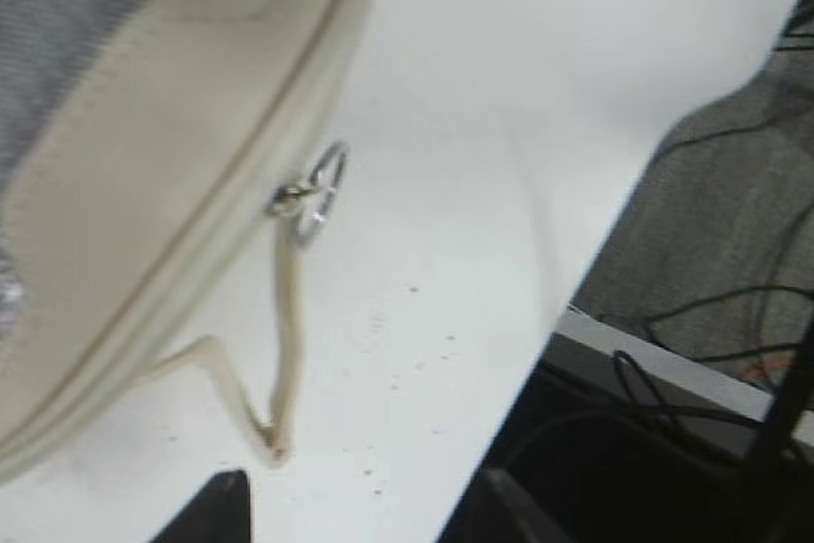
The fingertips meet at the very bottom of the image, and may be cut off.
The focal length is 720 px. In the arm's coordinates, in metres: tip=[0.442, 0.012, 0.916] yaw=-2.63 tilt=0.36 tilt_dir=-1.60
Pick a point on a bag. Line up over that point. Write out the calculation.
Bag: at (80, 155)
Where the gripper would land: (273, 387)
Error right in the picture ≈ -0.048 m
Error up in the picture ≈ 0.062 m
Picture right, in the arm's axes = (cos(yaw), sin(yaw)) = (cos(-2.63), sin(-2.63)) = (-0.872, -0.490)
Picture up, in the arm's axes = (-sin(yaw), cos(yaw)) = (0.490, -0.872)
Move = error right * picture right + error up * picture up = -0.048 * (-0.872, -0.490) + 0.062 * (0.490, -0.872) = (0.072, -0.031) m
New position = tip + move = (0.442, 0.012) + (0.072, -0.031) = (0.514, -0.019) m
Distance to move = sqrt(0.072^2 + (-0.031)^2) = 0.078 m
Lined up before moving (within 0.02 m)? 0.078 >= 0.02, so no
